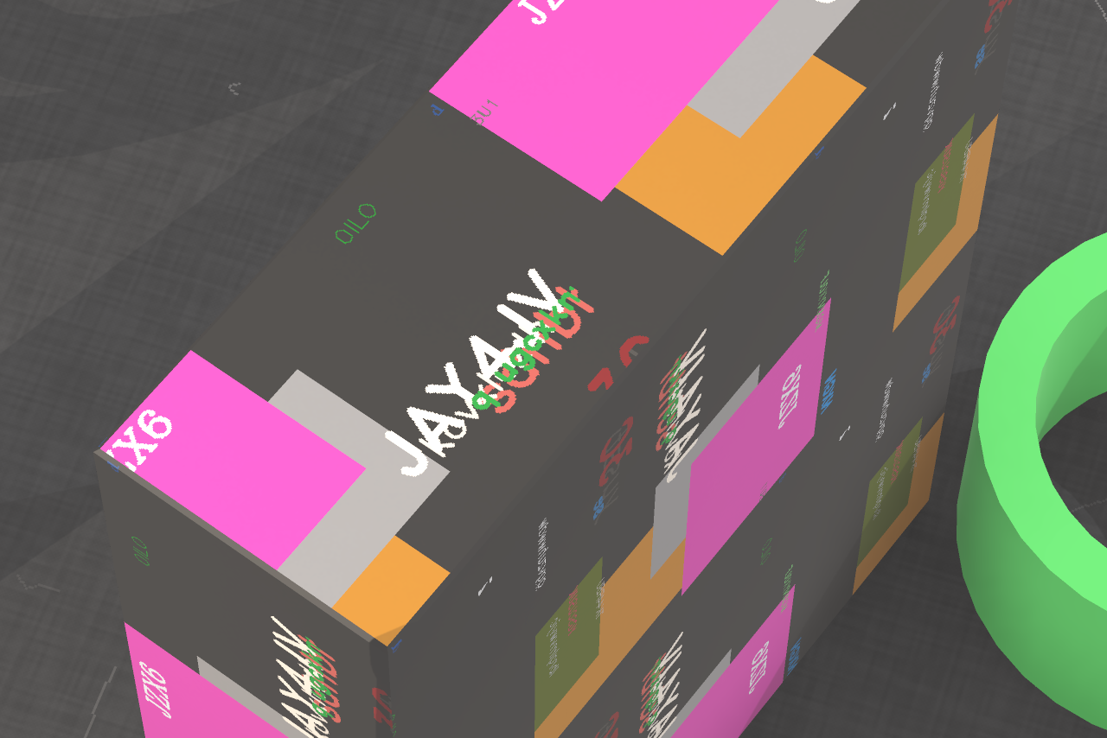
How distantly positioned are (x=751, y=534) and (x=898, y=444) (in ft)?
0.226

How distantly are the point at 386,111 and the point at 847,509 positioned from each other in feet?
0.540

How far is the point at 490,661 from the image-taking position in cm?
67.5

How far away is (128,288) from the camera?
90.7 centimetres

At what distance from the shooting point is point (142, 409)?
2.124ft

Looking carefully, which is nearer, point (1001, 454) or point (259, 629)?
point (259, 629)

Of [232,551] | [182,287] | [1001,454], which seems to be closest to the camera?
[232,551]

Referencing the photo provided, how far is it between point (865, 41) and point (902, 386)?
138 millimetres

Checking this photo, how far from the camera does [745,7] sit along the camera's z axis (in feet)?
2.248

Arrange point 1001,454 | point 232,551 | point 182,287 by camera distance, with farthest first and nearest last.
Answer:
point 182,287 > point 1001,454 > point 232,551

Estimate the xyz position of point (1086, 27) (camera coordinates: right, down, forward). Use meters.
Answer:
(0.119, -0.076, 0.943)

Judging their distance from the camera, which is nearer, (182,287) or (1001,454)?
(1001,454)

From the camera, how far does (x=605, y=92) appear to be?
2.221ft

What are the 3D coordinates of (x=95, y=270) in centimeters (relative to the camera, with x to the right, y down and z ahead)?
(-9.9, -2.1, 90.9)

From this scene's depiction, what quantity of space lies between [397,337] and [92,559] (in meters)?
0.236

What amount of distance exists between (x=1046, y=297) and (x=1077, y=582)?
0.211 ft

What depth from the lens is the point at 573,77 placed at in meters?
0.678

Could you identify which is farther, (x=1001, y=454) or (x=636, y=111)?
(x=1001, y=454)

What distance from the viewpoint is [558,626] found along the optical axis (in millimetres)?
697

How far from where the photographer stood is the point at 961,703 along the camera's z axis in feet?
2.821

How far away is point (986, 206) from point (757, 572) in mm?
158

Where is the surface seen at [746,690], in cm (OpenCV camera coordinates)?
(3.8, 6.4, 83.8)

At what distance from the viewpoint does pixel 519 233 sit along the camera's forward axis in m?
0.664
